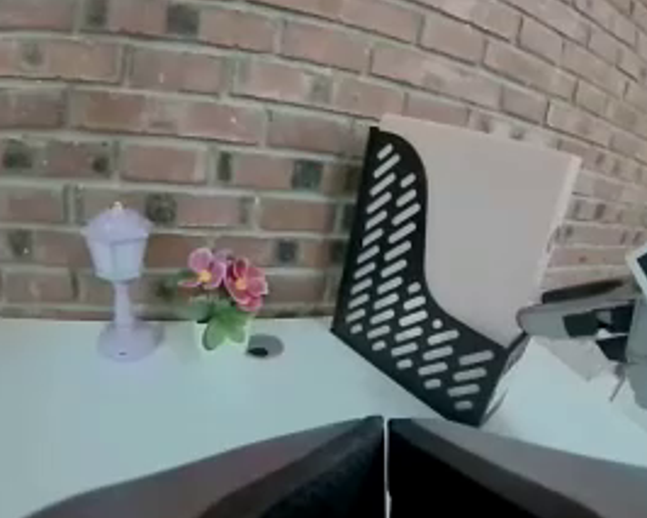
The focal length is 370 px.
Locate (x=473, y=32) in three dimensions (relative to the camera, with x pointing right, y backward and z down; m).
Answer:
(0.220, -0.472, -0.347)

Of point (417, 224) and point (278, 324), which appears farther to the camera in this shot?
point (278, 324)

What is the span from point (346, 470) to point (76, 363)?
18.19 inches

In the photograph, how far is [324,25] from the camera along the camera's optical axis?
42.3cm

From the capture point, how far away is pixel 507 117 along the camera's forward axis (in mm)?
551

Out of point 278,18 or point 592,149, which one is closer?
point 278,18

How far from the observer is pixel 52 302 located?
467 mm

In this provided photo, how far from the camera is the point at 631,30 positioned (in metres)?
0.54

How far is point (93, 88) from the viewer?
38.3cm

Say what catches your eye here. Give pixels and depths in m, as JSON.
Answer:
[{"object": "holder", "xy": [412, 297], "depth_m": 0.437}]

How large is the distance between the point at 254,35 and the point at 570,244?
2.533ft

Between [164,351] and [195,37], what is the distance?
15.40 inches

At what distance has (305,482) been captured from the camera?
6.9cm

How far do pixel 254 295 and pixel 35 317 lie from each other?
0.34 metres

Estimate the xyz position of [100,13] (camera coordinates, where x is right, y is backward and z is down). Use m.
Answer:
(-0.265, -0.349, -0.277)

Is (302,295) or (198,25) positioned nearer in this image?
(198,25)

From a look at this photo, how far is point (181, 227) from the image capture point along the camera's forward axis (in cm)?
48.3

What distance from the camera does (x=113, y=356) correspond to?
0.43 metres
